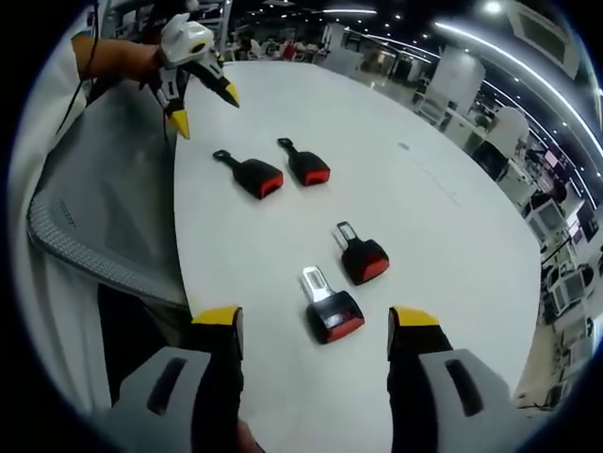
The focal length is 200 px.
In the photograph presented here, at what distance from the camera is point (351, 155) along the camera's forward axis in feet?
1.586

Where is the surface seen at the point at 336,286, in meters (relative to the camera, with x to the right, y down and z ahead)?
(0.038, 0.077, 0.250)

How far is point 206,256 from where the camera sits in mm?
235

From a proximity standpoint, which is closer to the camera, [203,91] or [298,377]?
[298,377]

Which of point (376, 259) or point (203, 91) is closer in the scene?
point (376, 259)

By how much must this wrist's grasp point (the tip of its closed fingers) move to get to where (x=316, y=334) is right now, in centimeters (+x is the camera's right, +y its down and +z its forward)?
(0.6, 6.1, 8.0)

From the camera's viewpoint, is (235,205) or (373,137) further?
(373,137)

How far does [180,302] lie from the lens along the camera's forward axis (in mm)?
191

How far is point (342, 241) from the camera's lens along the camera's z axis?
11.79 inches

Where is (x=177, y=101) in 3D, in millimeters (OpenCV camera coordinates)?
(-200, -193, 215)

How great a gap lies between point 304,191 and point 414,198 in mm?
269

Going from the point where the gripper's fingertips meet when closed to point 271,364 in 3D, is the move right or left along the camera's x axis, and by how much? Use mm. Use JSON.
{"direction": "left", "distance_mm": 42}

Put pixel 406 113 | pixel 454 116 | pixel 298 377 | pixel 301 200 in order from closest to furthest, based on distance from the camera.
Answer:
pixel 298 377, pixel 301 200, pixel 406 113, pixel 454 116

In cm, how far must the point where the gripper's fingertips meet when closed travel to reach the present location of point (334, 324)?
8.0

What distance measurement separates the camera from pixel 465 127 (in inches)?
73.57

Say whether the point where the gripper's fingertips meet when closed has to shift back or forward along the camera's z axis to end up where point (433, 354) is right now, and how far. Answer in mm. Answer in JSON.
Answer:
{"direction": "back", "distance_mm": 67}

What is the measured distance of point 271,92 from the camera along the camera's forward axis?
720 mm

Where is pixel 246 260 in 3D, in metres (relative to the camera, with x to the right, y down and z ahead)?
(-0.078, 0.044, 0.245)

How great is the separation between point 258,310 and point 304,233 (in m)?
0.131

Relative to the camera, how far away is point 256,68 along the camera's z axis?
1134 mm

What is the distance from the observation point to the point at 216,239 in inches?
10.00

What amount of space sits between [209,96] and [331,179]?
65.4cm

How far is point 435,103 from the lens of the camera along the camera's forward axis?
2.145m

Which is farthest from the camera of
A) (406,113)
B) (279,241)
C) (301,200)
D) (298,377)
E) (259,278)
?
(406,113)

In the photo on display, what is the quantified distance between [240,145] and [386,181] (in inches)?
13.69

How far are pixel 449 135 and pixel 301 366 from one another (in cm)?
312.6

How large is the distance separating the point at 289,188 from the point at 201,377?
12.80 inches
